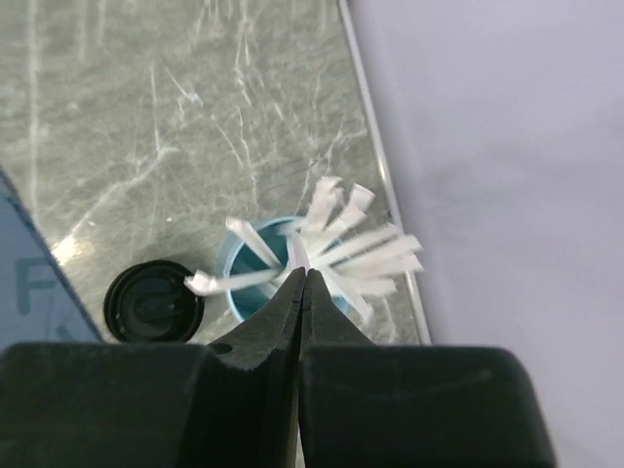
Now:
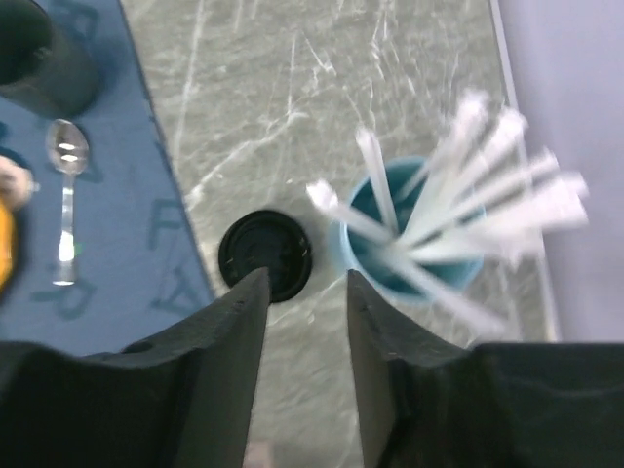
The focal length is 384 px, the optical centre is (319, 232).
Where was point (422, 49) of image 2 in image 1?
[285, 72]
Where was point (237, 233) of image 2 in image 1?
[122, 289]
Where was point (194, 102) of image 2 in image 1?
[45, 146]
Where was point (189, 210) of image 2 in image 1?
[62, 264]
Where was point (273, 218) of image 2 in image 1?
[158, 268]
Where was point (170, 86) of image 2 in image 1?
[11, 129]
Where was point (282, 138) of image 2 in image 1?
[154, 176]
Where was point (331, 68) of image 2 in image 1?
[196, 98]
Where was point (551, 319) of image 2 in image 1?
[416, 304]
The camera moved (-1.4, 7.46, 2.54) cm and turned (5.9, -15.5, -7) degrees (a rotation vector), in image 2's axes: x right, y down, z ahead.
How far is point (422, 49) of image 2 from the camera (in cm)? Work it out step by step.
Same point in image 1: (285, 72)
Lens distortion: small
Corrected for the turn = (285, 72) rotated by (-5.9, 15.5, 7) degrees = (406, 118)
Disparity in y = 118 − 49 = 69 px
Pixels from centre = 118 − 232 = -114 px
Depth = (focal length × move down − pixels from centre × move ahead) / disparity = (384 × 7.46 − (-114) × 2.54) / 69 = (2864.64 − (-289.56)) / 69 = 3154.2 / 69 = 45.7 cm
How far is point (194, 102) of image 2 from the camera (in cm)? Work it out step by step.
Same point in image 1: (45, 146)
Lens distortion: small
Corrected for the turn = (45, 146) rotated by (-5.9, 15.5, 7) degrees = (190, 173)
Disparity in y = 173 − 102 = 71 px
Pixels from centre = 173 − 232 = -59 px
Depth = (focal length × move down − pixels from centre × move ahead) / disparity = (384 × 7.46 − (-59) × 2.54) / 71 = (2864.64 − (-149.86)) / 71 = 3014.5 / 71 = 42.5 cm
